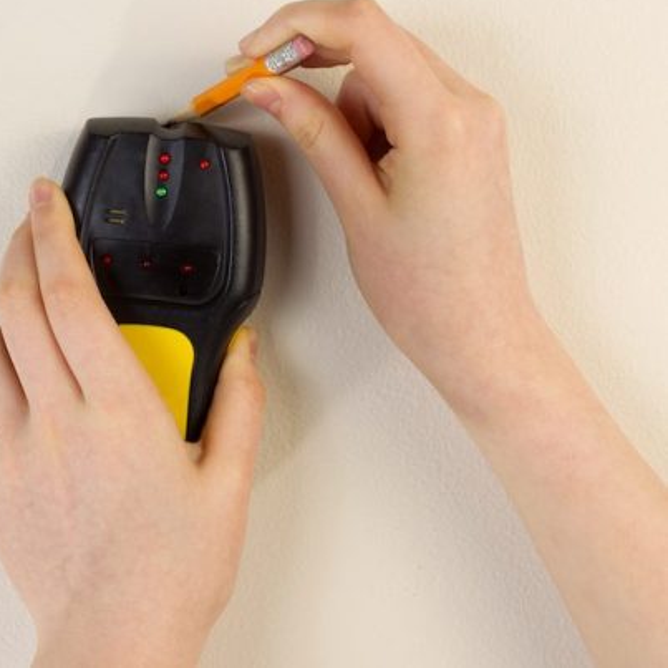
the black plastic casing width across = 61 mm
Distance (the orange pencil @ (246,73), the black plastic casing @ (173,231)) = 58 mm
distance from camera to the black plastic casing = 522 mm
